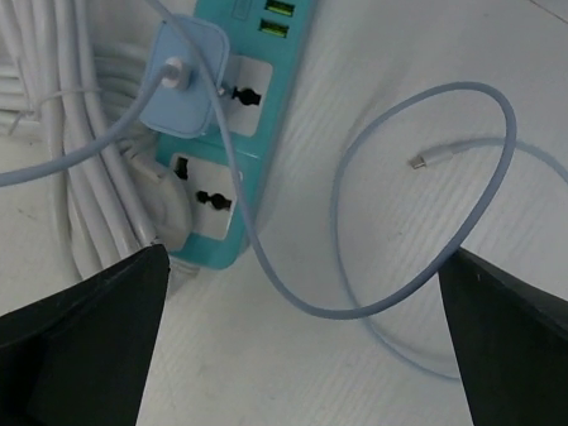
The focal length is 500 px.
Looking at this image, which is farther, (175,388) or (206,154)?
(175,388)

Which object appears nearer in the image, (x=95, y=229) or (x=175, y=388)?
(x=95, y=229)

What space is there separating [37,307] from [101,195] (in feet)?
0.30

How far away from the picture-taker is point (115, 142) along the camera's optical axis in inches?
7.75

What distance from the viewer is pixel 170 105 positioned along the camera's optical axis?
0.18 meters

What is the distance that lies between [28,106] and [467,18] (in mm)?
211

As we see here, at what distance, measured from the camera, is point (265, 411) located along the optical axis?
269 mm

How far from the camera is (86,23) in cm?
20.1

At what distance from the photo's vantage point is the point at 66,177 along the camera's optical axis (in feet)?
0.66

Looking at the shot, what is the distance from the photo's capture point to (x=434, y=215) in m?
0.25

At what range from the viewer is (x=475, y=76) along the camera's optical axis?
24.0cm

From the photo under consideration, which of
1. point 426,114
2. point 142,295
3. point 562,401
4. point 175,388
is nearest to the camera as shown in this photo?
point 562,401

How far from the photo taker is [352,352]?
0.26m

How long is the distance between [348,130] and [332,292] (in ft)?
0.27

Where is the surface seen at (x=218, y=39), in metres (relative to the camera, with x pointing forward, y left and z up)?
(0.176, 0.023, 0.062)

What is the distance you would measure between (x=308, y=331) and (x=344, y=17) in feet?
0.53

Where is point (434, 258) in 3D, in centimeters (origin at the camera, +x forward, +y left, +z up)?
(25.2, -7.7, -2.3)

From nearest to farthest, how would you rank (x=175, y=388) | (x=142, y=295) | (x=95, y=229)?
(x=142, y=295) < (x=95, y=229) < (x=175, y=388)

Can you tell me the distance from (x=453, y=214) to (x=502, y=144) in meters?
0.04

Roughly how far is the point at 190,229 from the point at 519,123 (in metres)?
0.17

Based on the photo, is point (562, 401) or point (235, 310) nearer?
point (562, 401)

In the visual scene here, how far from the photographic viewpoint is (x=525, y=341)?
0.09 metres

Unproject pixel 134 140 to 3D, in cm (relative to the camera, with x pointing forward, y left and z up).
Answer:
(20.9, 6.2, 3.0)
